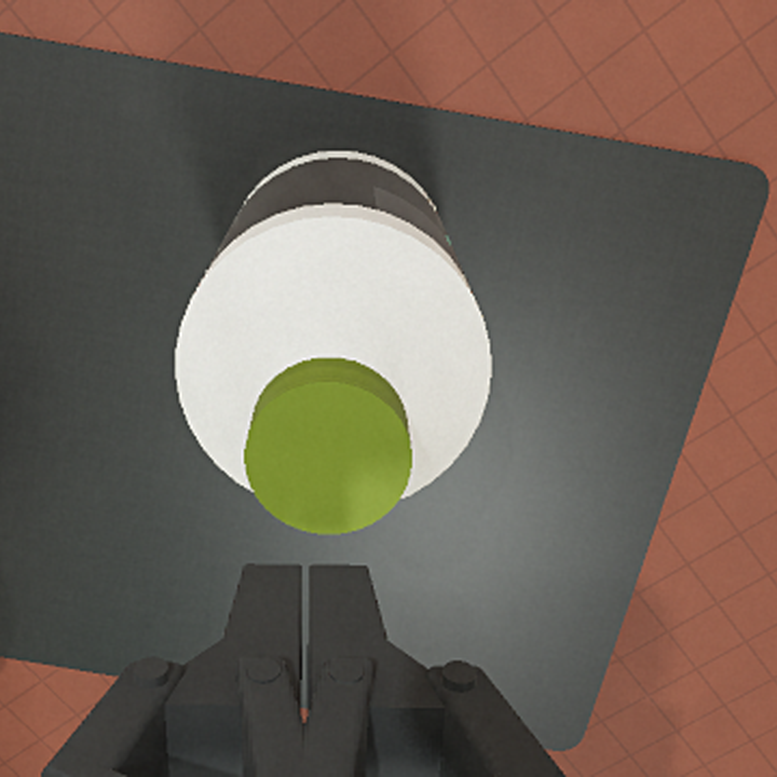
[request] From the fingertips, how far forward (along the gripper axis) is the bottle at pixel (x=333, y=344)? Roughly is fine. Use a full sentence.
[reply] Along the tool axis, the bottle at pixel (x=333, y=344) sits beyond the tool tip by 4 centimetres.
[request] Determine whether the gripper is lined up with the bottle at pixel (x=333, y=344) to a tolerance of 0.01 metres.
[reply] nope
